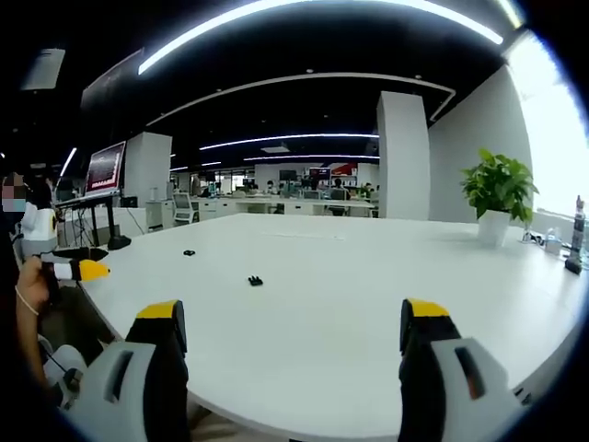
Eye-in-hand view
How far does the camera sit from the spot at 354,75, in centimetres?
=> 221.9
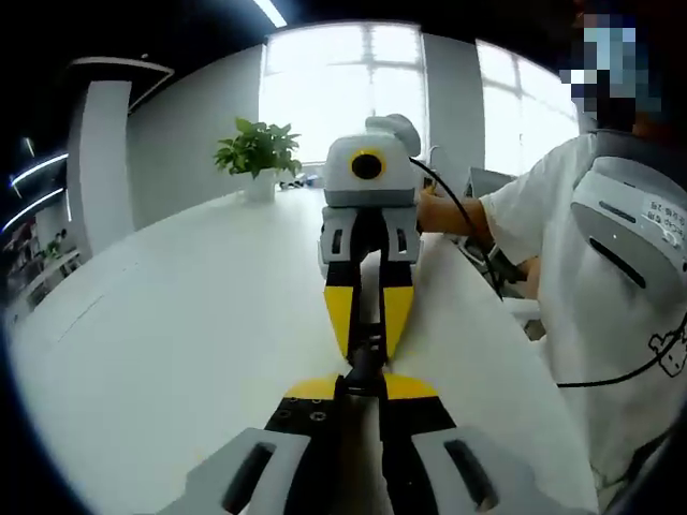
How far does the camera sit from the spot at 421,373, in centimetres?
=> 13.8
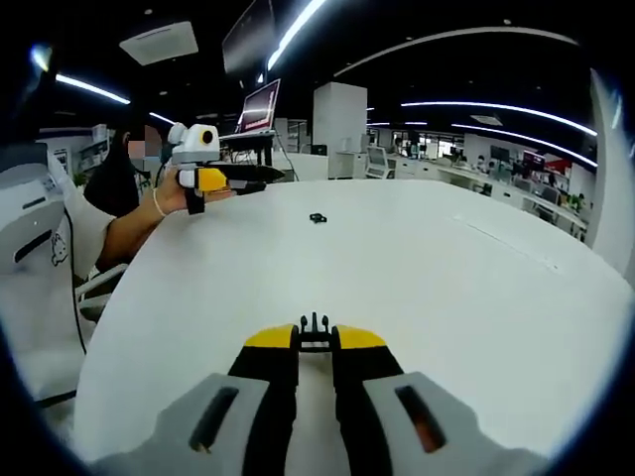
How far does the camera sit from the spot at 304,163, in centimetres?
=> 209.0
